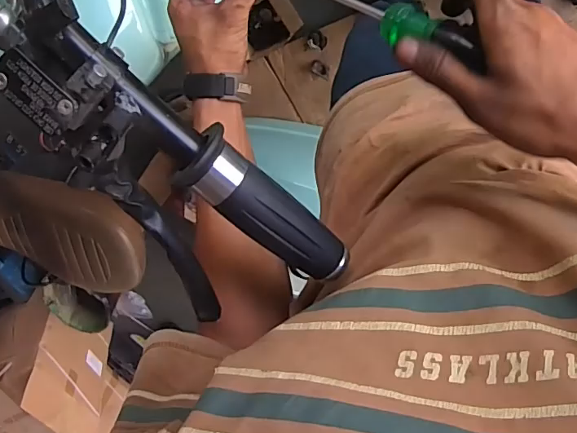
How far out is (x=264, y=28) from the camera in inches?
49.63

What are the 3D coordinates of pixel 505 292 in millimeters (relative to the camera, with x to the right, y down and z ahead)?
(110, 42, 242)

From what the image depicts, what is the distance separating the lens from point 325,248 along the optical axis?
0.31 m

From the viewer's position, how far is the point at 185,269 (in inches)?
13.42

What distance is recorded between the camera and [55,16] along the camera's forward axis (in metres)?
0.23

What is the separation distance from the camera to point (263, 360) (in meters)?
0.26

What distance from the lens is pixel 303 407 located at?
0.21 m

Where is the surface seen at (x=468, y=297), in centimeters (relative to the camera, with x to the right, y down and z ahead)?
(9.2, 4.4, 25.0)

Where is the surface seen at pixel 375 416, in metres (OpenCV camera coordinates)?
(0.034, 0.087, 0.201)

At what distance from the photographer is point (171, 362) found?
37.0 cm

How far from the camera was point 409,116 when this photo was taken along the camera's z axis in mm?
433

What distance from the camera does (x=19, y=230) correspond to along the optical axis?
1284 millimetres
